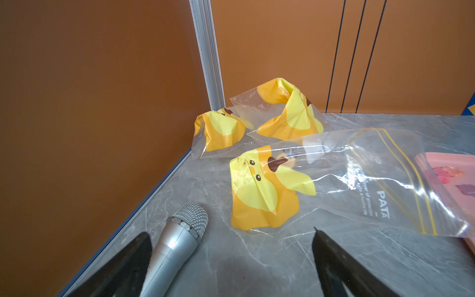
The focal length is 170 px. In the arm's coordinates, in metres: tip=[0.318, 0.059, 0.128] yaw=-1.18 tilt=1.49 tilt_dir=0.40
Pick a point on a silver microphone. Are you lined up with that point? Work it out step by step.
Silver microphone: at (180, 236)
Where the gripper would land if it went straight down: below the image
Gap right in the image ~ -0.064 m
Gap up in the image ~ 0.050 m
Image right, in the arm's axes = (cos(yaw), sin(yaw)) = (cos(-1.18), sin(-1.18)) = (0.381, -0.925)
Image up, in the arm's axes = (-sin(yaw), cos(yaw)) = (0.925, 0.381)
Move = gap right * image right + gap up * image up = -0.064 * (0.381, -0.925) + 0.050 * (0.925, 0.381) = (0.022, 0.078) m
Target = tip + move = (0.318, 0.059) + (0.022, 0.078) = (0.340, 0.137) m
Distance to move = sqrt(0.022**2 + 0.078**2) = 0.081 m
Lined up (within 0.02 m)? 0.081 >= 0.02, so no
